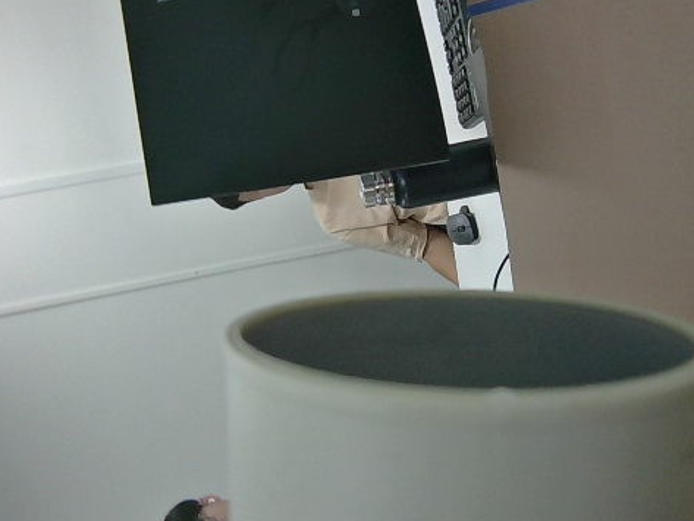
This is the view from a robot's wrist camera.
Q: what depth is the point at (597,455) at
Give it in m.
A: 0.080 meters
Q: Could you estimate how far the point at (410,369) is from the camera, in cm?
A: 14.3 centimeters
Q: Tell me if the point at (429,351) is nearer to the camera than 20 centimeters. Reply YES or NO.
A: YES
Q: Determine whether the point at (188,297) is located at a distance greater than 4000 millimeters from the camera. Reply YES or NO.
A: NO
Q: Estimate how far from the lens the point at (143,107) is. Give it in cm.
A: 70.4 centimeters
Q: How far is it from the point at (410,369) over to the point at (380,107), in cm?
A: 62.5 centimeters
